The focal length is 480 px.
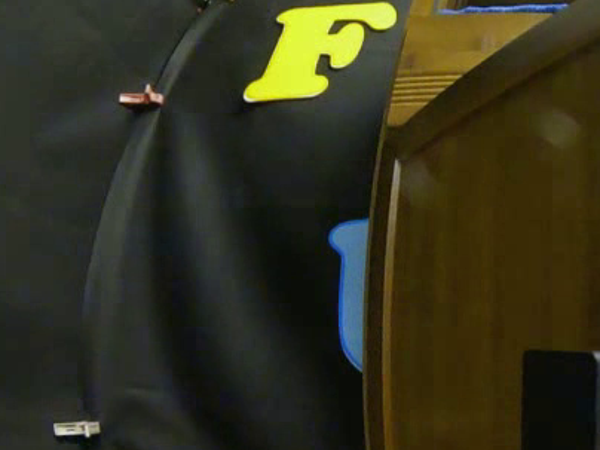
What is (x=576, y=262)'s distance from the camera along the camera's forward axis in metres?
0.153

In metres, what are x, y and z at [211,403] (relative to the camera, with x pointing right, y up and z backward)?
(-0.187, -0.339, -0.818)

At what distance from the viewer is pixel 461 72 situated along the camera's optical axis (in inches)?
14.94

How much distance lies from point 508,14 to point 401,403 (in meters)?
0.401

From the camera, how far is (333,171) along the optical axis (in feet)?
2.931

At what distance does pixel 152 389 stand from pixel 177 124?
1.958ft

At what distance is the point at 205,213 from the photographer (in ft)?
3.056

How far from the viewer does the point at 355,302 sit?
787 millimetres

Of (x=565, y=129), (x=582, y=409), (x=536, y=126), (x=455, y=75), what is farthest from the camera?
(x=455, y=75)

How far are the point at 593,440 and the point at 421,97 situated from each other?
0.349 metres

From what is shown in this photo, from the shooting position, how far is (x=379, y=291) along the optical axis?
0.360 metres

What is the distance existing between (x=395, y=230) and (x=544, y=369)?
0.833 ft

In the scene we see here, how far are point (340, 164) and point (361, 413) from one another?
50.4 cm

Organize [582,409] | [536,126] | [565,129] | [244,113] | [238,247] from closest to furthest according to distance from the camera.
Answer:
[582,409], [565,129], [536,126], [238,247], [244,113]

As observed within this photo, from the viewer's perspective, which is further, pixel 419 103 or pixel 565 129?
pixel 419 103

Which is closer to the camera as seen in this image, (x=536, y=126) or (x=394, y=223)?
(x=536, y=126)

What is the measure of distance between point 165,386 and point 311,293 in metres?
0.349

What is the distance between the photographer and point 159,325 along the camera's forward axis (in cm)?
87.9

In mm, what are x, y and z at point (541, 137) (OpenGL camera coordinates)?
(104, 49, -194)

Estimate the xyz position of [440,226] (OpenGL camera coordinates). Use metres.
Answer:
(0.086, -0.001, -0.283)

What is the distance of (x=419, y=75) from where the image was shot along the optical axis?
1.294 feet

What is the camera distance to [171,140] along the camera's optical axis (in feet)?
3.329

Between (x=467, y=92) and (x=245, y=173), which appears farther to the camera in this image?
(x=245, y=173)
